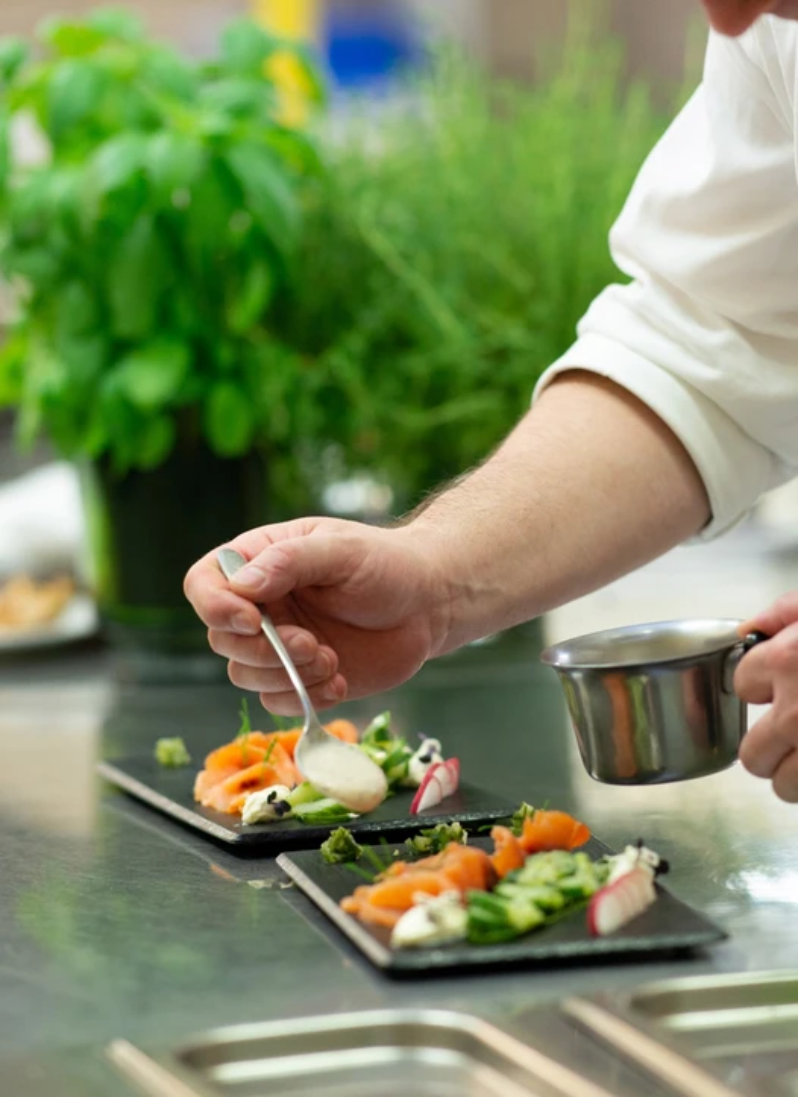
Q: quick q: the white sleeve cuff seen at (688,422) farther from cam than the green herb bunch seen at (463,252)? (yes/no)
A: no
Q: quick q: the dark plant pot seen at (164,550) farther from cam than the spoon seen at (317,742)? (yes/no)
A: yes
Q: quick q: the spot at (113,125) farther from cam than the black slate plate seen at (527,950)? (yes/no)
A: yes
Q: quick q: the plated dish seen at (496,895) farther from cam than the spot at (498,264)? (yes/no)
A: no
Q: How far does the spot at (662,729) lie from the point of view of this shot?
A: around 1.25 m
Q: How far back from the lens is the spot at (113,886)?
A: around 1.28 m
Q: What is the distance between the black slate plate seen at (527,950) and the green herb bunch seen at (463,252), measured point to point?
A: around 0.94 m
